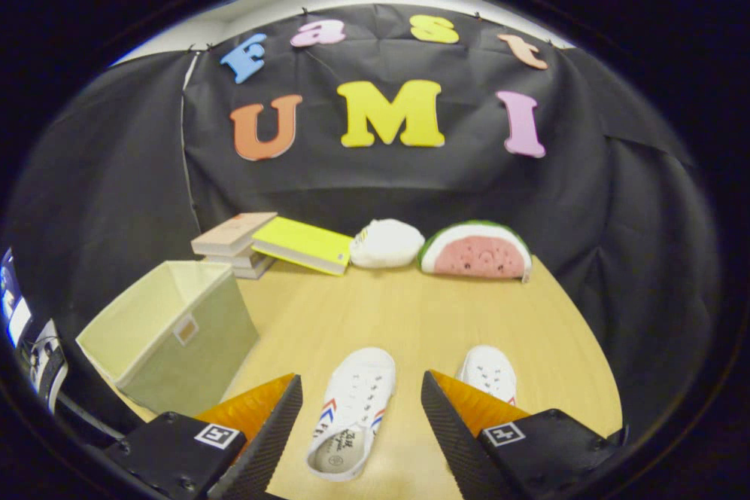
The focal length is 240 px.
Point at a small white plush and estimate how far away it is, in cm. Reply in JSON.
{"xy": [387, 243], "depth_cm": 58.9}
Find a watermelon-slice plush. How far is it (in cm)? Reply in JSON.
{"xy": [474, 249], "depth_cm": 52.5}
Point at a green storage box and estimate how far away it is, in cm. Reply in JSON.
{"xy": [166, 341], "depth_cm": 19.7}
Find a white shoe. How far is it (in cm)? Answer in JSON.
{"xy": [360, 388], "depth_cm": 25.5}
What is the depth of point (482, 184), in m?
0.703
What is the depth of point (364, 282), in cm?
56.0
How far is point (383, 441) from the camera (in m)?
0.217
